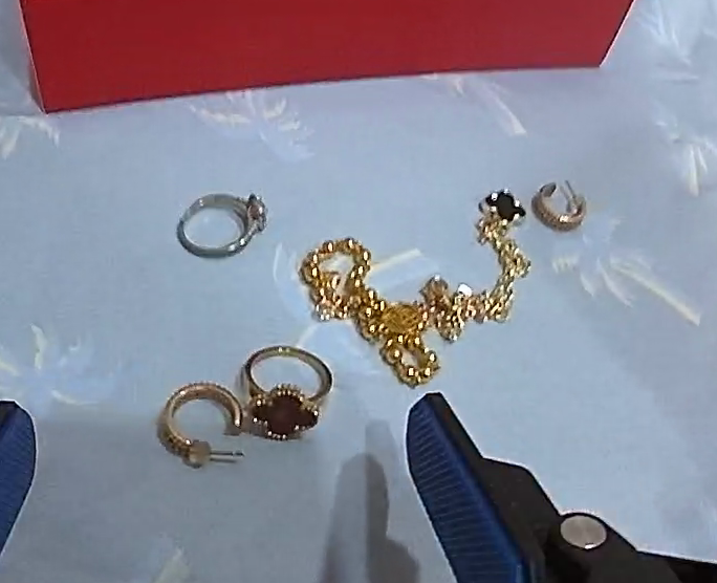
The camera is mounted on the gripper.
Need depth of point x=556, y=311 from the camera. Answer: about 17.8 centimetres
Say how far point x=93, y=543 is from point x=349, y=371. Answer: about 7.1 centimetres
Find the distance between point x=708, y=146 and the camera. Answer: about 25.3 centimetres
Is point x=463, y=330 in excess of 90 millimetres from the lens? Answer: yep
